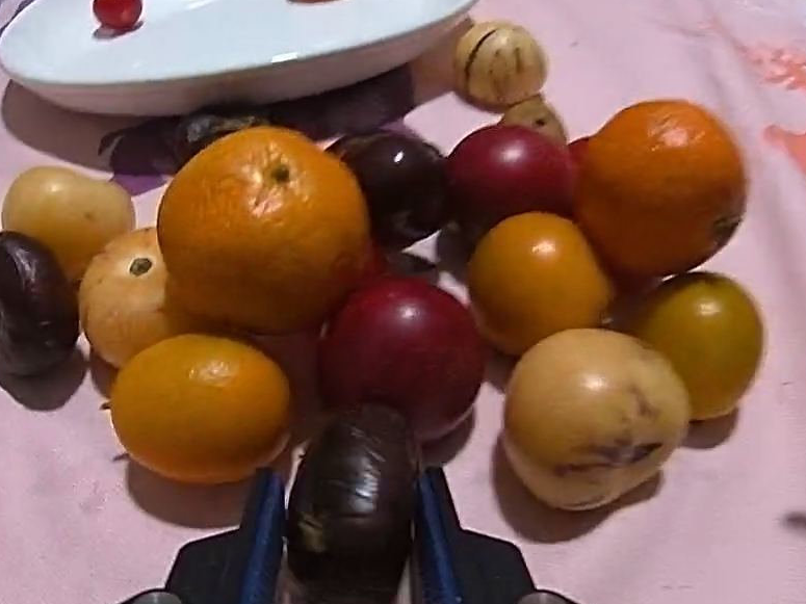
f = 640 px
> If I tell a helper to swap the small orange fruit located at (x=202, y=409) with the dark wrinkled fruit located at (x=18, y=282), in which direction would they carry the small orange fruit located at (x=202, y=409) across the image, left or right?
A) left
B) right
A
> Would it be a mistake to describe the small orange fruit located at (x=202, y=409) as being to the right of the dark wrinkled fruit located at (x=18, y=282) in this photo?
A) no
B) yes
A
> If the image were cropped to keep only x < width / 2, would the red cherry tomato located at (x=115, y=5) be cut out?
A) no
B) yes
A
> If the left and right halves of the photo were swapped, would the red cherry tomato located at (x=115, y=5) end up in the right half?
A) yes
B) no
A
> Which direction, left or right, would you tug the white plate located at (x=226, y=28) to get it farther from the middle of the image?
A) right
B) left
B
